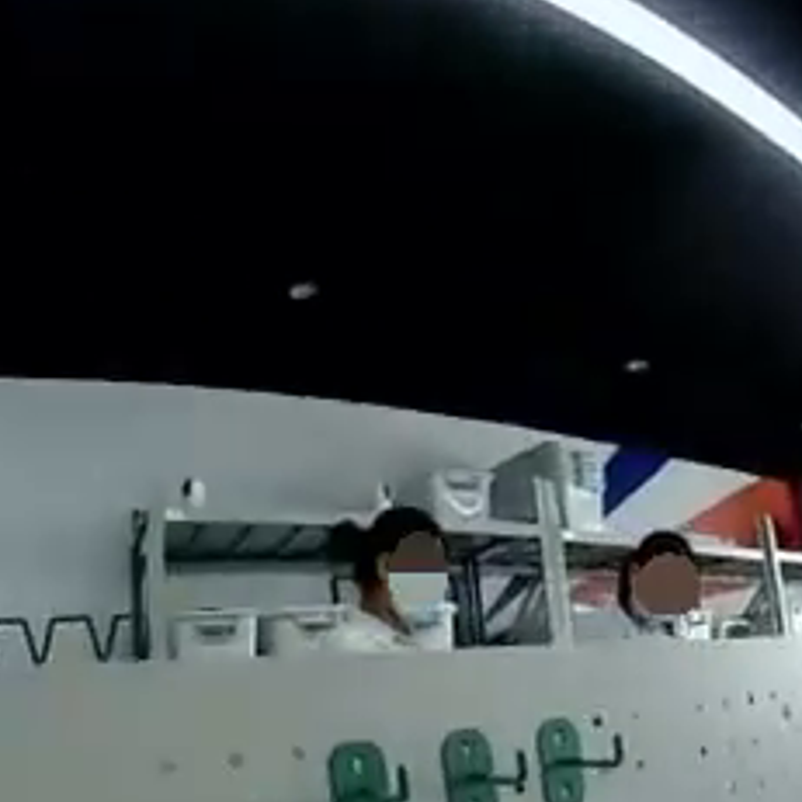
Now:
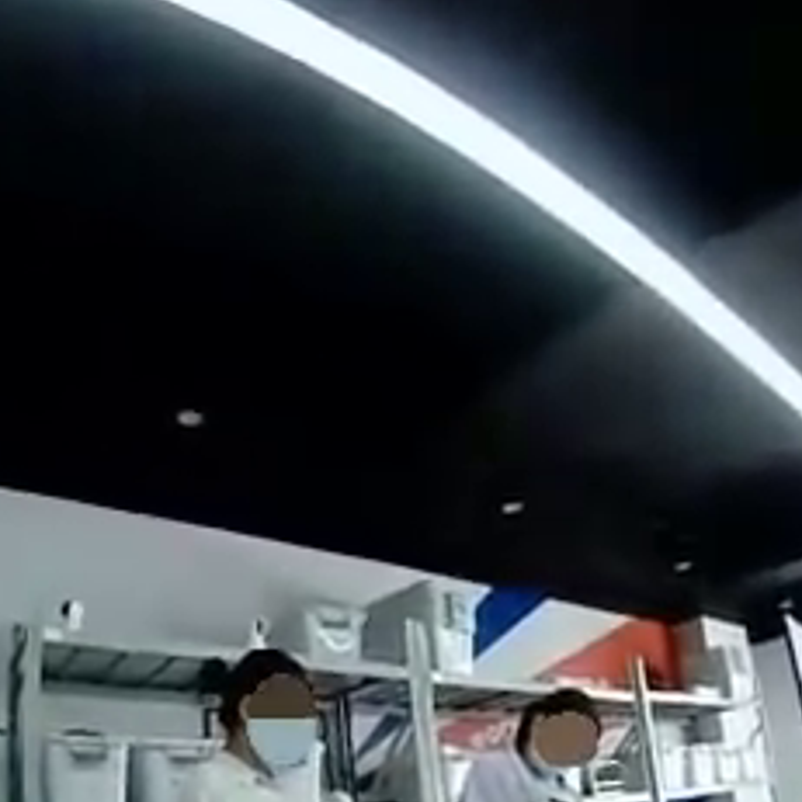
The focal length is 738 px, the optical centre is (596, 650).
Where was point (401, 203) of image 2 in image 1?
[504, 67]
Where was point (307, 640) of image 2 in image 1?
[435, 503]
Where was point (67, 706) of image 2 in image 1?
[194, 585]
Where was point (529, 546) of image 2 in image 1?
[655, 405]
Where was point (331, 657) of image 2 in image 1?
[460, 519]
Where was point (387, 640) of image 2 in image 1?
[516, 499]
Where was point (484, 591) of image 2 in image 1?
[611, 451]
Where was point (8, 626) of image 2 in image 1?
[127, 513]
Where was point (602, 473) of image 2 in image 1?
[727, 330]
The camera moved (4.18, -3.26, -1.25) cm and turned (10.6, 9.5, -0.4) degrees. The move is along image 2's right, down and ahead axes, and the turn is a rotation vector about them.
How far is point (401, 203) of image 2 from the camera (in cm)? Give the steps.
Same point in image 1: (504, 67)
Lens distortion: too large to triangulate
Depth ≈ 194.1 cm
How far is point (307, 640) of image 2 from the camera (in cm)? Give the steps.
Same point in image 1: (435, 503)
Lens distortion: too large to triangulate
Depth ≈ 265.3 cm
